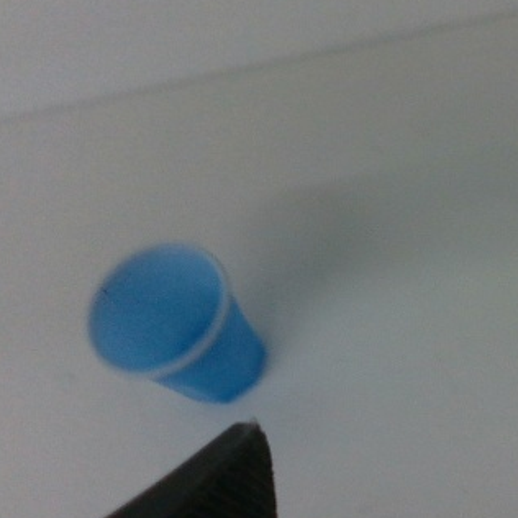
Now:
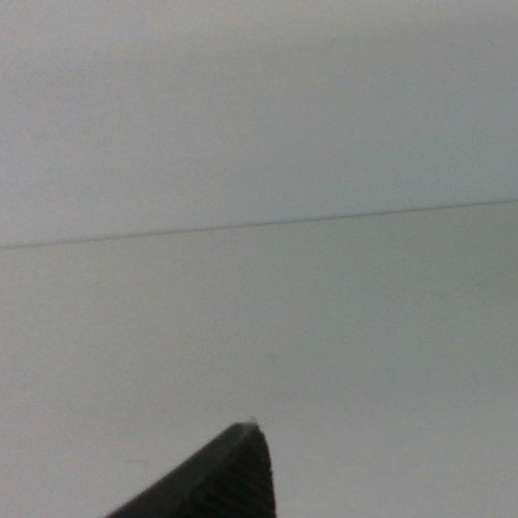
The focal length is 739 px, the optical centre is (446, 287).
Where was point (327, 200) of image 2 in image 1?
[232, 56]
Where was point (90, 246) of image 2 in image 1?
out of view
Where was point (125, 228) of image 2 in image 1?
[3, 116]
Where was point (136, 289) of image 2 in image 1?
[27, 185]
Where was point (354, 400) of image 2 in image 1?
[291, 284]
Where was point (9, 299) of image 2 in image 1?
out of view
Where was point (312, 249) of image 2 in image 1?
[224, 117]
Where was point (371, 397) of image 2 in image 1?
[309, 278]
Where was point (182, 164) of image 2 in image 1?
[49, 27]
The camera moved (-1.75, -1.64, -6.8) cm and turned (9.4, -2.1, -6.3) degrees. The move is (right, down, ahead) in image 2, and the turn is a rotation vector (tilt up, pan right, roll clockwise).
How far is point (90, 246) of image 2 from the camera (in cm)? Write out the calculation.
Match in image 1: out of view, so can't triangulate
Depth ≈ 65.0 cm
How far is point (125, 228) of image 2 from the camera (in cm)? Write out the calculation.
Match in image 1: (3, 116)
Lens distortion: small
Corrected for the turn = (3, 116) rotated by (-9.4, 2.1, 6.3) degrees = (65, 199)
Disparity in x = 65 − 125 = -60 px
Pixels from centre = 65 − 446 = -381 px
Depth = (focal length × move right − pixels from centre × move ahead) / disparity = (739 × (-1.75) − (-381) × (-6.8)) / (-60) = (-1293.25 − 2590.8) / (-60) = -3884.05 / (-60) = 64.7 cm
